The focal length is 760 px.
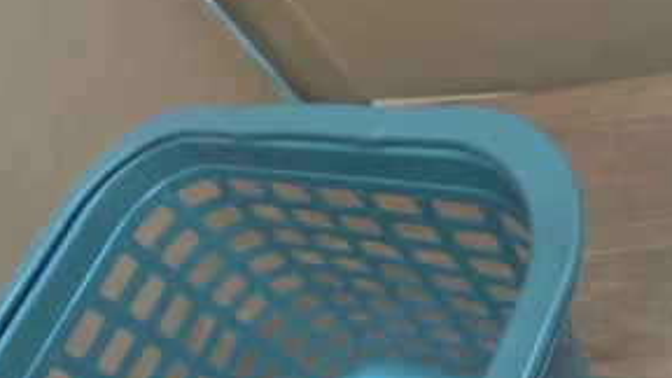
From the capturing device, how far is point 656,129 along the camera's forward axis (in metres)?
0.591

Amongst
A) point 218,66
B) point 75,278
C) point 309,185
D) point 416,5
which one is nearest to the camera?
point 309,185

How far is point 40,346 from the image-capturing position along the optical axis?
1.375 ft

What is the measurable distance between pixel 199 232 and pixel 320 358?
14.1 centimetres

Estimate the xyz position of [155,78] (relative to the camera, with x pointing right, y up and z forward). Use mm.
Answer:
(-174, 106, 758)

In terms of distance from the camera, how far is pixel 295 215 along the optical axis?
430 millimetres

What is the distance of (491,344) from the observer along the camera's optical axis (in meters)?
0.438

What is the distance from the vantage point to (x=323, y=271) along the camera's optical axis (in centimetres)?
47.6

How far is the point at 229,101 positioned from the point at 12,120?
0.252 metres

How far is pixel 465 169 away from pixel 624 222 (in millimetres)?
305

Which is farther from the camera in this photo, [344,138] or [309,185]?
[309,185]

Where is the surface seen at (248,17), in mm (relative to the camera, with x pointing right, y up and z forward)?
(-90, 179, 818)

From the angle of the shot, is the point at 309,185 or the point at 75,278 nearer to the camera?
the point at 309,185

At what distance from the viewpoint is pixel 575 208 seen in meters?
0.249

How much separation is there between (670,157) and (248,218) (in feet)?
1.083

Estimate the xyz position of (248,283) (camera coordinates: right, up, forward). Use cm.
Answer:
(-5.6, -6.2, 49.9)

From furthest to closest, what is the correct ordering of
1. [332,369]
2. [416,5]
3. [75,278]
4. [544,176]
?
[416,5]
[332,369]
[75,278]
[544,176]

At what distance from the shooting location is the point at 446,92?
0.785 meters

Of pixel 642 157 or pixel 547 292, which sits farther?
pixel 642 157

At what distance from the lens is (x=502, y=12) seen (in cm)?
67.0

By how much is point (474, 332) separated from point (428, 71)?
391 millimetres

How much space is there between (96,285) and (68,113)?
0.923ft

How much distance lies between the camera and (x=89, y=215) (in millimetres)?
443
